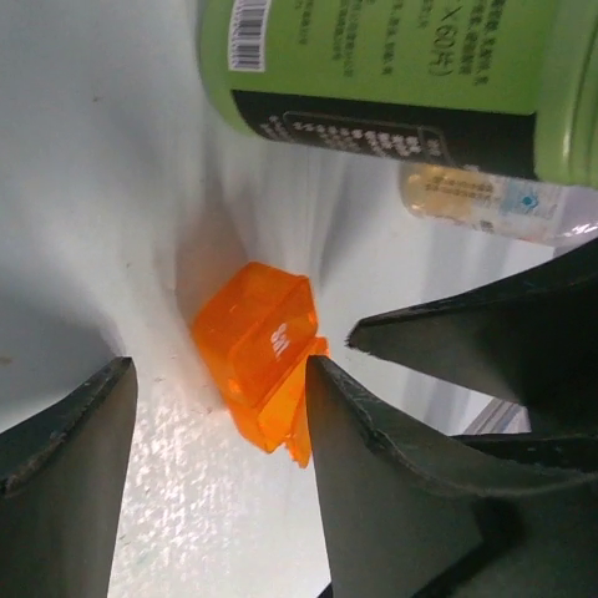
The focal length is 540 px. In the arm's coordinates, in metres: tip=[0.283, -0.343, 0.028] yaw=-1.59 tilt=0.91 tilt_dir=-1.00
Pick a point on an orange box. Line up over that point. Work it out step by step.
Orange box: at (253, 329)
Going straight down, the gripper lands at: (166, 343)
Offset right in the image ≈ 0.014 m
Offset up in the image ≈ 0.007 m
Image right, in the arm's axes = (cos(yaw), sin(yaw)) = (cos(-1.59), sin(-1.59)) = (-0.019, -1.000)
Image up, in the arm's axes = (-sin(yaw), cos(yaw)) = (1.000, -0.019)
Move = offset right · image right + offset up · image up = 0.014 · (-0.019, -1.000) + 0.007 · (1.000, -0.019) = (0.007, -0.014) m
Goal = tip + move = (0.283, -0.343) + (0.007, -0.014) = (0.290, -0.357) m
Distance to move = √(0.007² + (-0.014)²) = 0.016 m
Lined up already (within 0.02 m)? 0.016 < 0.02, so yes
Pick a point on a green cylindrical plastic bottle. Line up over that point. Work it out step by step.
Green cylindrical plastic bottle: at (569, 92)
Going straight down, the gripper lands at: (166, 343)
Offset right in the image ≈ 0.014 m
Offset up in the image ≈ 0.073 m
Image right, in the arm's axes = (cos(yaw), sin(yaw)) = (cos(-1.59), sin(-1.59)) = (-0.019, -1.000)
Image up, in the arm's axes = (-sin(yaw), cos(yaw)) = (1.000, -0.019)
Move = offset right · image right + offset up · image up = 0.014 · (-0.019, -1.000) + 0.073 · (1.000, -0.019) = (0.073, -0.015) m
Goal = tip + move = (0.283, -0.343) + (0.073, -0.015) = (0.356, -0.358) m
Distance to move = √(0.073² + (-0.015)²) = 0.075 m
Lined up already (within 0.02 m)? 0.075 ≥ 0.02, so no
